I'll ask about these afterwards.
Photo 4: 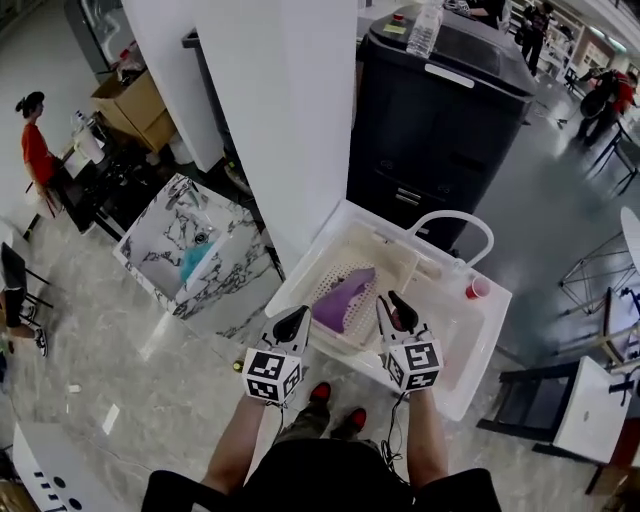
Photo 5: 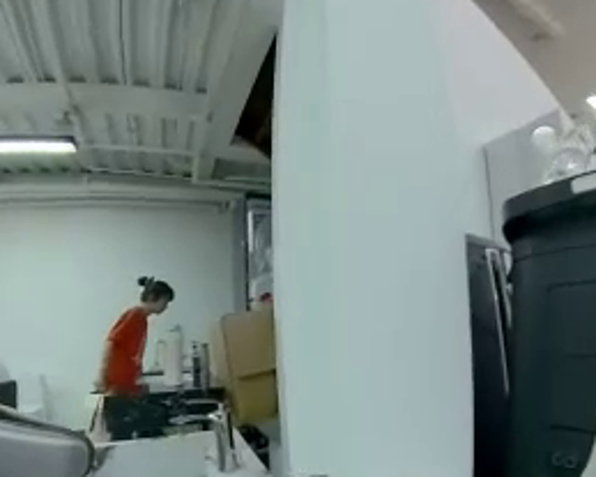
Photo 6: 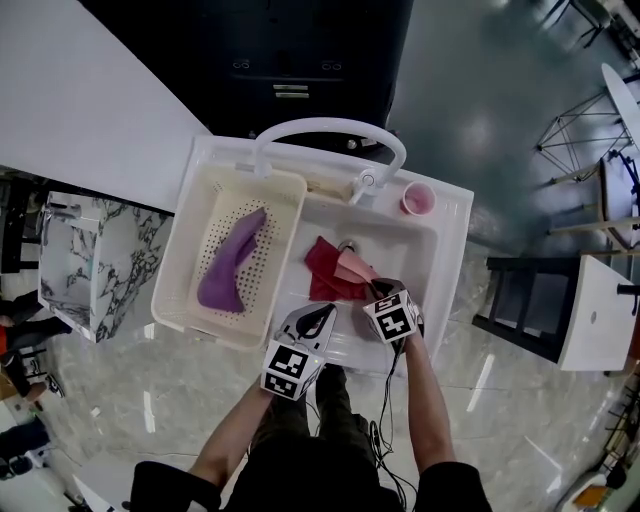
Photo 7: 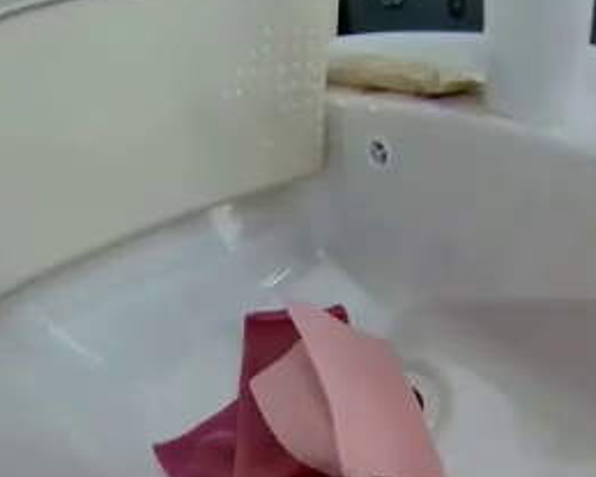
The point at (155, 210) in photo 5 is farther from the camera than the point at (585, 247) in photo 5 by 132.6 inches.
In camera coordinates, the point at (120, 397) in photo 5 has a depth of 51.8 inches.
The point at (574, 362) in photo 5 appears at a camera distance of 17.1 inches.
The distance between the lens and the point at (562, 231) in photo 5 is 19.5 inches.
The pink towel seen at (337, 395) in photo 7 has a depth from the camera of 4.6 inches.
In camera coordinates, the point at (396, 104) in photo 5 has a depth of 20.2 inches.
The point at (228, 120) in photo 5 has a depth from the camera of 111.6 inches.
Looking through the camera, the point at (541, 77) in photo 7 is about 5.6 inches away.
